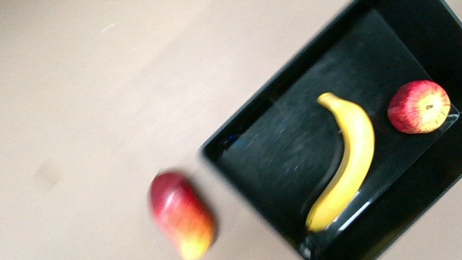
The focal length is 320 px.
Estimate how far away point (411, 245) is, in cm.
48.8
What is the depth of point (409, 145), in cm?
46.8
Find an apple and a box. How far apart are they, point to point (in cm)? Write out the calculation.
Apple: at (419, 106), depth: about 39.7 cm
Box: at (269, 132), depth: about 44.8 cm
Difference across the image: about 19.0 cm
Depth difference = 44.8 - 39.7 = 5.1 cm
Straight-line distance = sqrt(difference across the image^2 + depth difference^2) = sqrt(19.0^2 + 5.1^2) = 19.7 cm
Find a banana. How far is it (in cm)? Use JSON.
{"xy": [346, 169], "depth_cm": 40.9}
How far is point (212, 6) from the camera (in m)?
0.42
